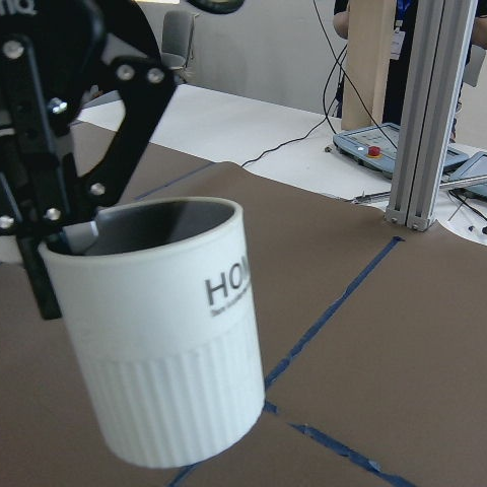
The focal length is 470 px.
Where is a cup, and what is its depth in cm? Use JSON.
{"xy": [156, 298], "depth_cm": 18.0}
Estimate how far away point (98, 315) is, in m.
0.182
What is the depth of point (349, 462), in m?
0.380
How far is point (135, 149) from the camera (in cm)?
17.8
